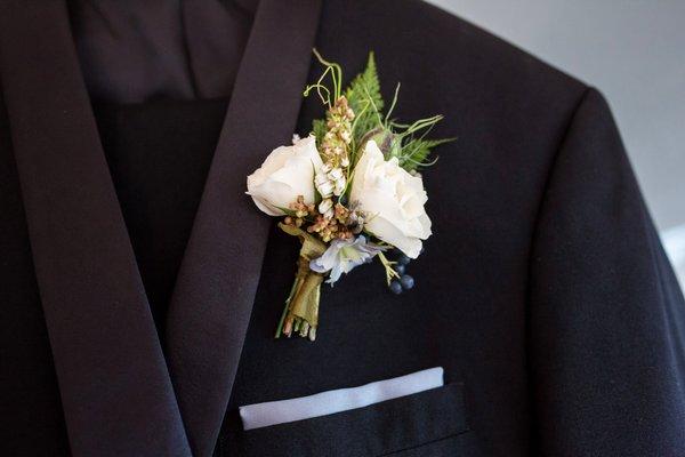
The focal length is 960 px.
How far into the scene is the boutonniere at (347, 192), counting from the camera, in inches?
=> About 17.6 in
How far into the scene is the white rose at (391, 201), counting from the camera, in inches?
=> About 16.7 in
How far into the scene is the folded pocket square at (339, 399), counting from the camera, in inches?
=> About 18.5 in
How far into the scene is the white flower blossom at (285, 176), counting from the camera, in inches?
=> About 17.0 in
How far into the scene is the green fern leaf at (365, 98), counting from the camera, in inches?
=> About 19.2 in
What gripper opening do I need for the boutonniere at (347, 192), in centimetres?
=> About 8.1 cm
